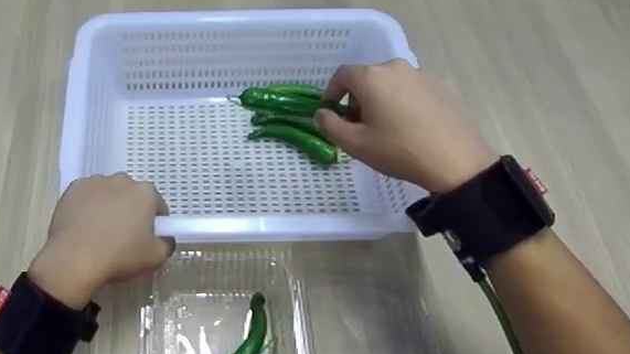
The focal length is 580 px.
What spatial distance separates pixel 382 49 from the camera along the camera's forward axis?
2.169ft

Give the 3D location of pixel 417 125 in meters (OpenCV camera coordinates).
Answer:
(0.070, -0.038, 0.452)

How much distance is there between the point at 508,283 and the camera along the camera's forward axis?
44.7 centimetres

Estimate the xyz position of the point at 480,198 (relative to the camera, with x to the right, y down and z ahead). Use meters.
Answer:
(0.104, 0.014, 0.432)

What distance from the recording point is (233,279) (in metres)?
0.578

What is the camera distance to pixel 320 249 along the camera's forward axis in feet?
2.057

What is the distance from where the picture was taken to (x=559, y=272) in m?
0.439

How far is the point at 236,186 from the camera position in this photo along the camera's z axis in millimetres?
635

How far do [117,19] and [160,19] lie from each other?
0.047 meters

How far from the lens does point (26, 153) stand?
0.609m

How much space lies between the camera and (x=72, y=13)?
740 mm

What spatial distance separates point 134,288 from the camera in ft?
1.803

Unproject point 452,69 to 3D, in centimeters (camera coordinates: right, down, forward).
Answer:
(16.5, -13.7, 80.4)
